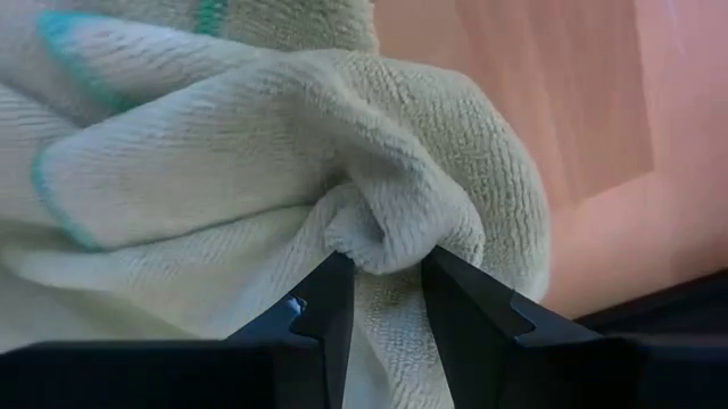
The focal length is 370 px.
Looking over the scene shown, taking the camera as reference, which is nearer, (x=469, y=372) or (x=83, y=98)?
(x=469, y=372)

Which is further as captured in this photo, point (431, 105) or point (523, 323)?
point (431, 105)

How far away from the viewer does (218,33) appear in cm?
10.0

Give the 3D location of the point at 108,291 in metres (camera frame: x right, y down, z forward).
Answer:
(-0.086, 0.030, 0.125)

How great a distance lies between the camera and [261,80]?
0.302 ft

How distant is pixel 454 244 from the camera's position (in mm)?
102

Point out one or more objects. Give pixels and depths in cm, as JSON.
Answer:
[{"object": "green towel", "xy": [381, 232], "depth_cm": 10.0}]

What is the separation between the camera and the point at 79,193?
0.11 meters

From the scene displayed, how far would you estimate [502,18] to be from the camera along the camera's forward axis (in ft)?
0.35

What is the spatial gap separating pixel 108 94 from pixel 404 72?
8.1cm

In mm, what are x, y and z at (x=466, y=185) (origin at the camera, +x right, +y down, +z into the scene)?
(28, -5, 101)

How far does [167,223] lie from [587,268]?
182 millimetres

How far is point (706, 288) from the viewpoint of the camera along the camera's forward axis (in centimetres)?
18.0

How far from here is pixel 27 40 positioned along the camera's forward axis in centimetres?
9.6

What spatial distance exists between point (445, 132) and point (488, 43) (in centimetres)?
3.8

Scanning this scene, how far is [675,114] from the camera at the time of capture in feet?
0.42

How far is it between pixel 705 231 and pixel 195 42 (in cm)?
21.4

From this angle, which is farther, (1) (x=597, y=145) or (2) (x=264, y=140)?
(1) (x=597, y=145)
